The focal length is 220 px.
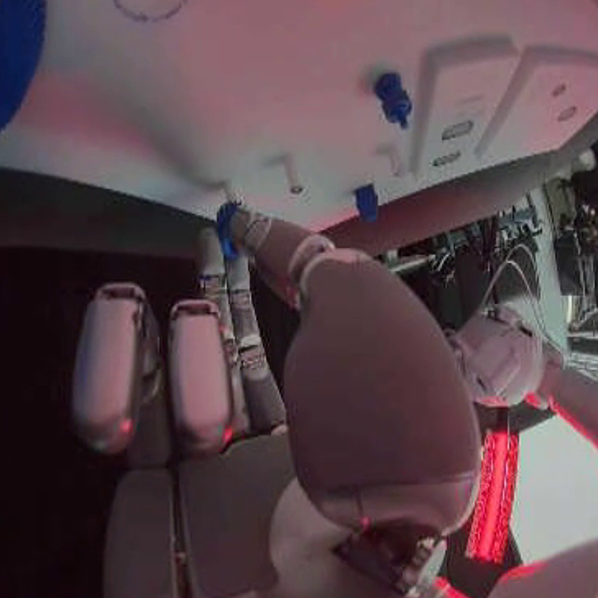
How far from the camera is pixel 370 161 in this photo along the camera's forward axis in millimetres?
152

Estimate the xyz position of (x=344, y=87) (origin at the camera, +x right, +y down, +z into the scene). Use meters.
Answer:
(0.022, -0.079, 0.085)

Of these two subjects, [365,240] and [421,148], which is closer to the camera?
[421,148]

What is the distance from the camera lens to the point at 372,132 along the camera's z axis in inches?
4.73

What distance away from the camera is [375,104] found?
0.322 ft

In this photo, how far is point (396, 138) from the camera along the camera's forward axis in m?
0.129

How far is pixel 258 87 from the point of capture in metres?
0.075

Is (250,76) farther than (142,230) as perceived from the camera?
No

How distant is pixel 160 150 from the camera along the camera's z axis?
85mm

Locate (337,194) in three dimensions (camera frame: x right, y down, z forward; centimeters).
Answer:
(3.6, -7.7, 19.4)

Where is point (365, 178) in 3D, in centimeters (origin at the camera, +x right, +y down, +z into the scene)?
(5.7, -8.3, 17.5)

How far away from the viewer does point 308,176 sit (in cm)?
15.4

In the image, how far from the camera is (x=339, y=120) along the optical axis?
0.106 m

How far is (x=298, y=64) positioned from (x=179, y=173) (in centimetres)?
7.7

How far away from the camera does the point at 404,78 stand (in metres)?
0.082

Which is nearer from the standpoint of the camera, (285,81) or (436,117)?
(285,81)

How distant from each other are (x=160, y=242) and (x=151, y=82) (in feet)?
0.480

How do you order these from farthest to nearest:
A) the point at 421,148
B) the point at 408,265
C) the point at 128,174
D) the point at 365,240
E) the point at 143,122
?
the point at 408,265
the point at 365,240
the point at 421,148
the point at 128,174
the point at 143,122

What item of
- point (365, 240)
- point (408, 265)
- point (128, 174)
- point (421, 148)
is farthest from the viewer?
point (408, 265)

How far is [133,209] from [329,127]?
0.134 m
